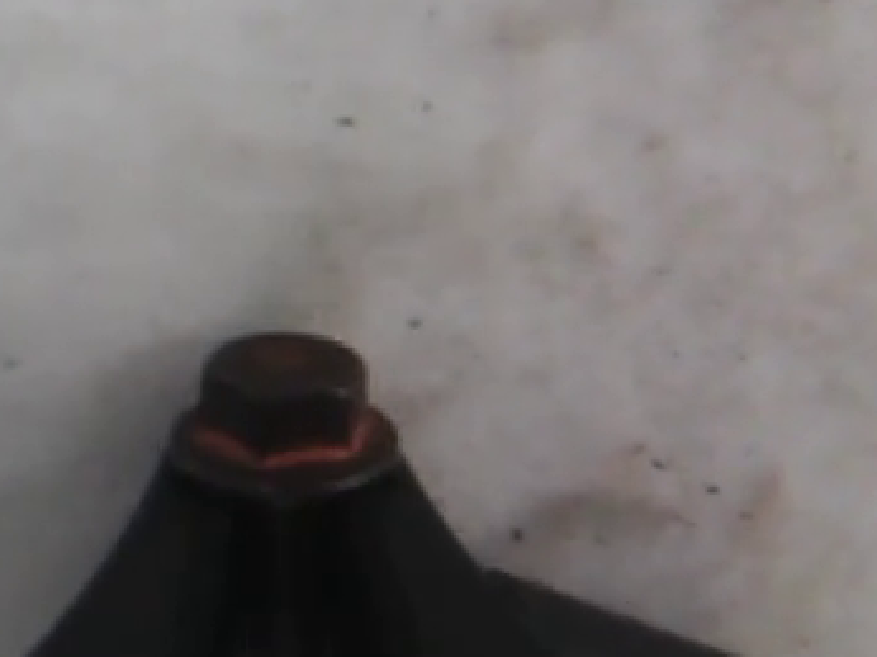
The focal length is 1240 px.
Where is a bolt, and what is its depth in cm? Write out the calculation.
Pixel: (282, 409)
Edge pixels: (174, 439), (368, 401)
Apparent size = √((368 - 174)² + (439 - 401)²) = 198 px
Physical size ≈ 1.8 cm
Depth = focal length × physical size / apparent size = 1240 × 1.8 / 198 = 11.3 cm
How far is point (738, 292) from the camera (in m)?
0.132
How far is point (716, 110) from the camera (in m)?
0.128
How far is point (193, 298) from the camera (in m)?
0.118
